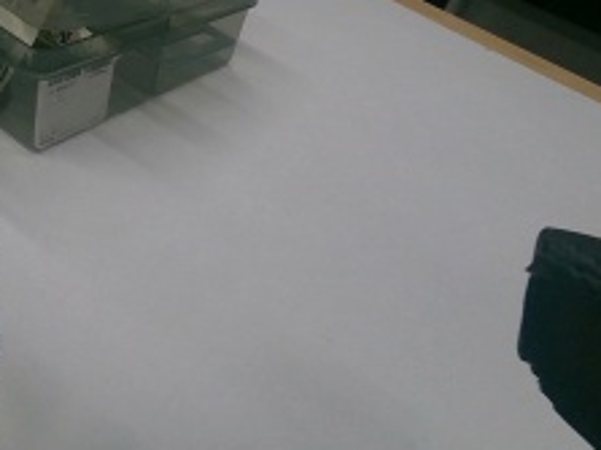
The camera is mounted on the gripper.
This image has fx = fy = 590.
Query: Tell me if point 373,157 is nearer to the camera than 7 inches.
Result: no
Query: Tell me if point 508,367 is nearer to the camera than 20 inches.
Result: yes
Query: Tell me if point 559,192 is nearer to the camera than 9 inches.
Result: no
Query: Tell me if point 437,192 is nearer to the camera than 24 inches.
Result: yes
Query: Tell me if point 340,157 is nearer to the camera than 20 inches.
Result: yes
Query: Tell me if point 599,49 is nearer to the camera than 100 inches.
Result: yes
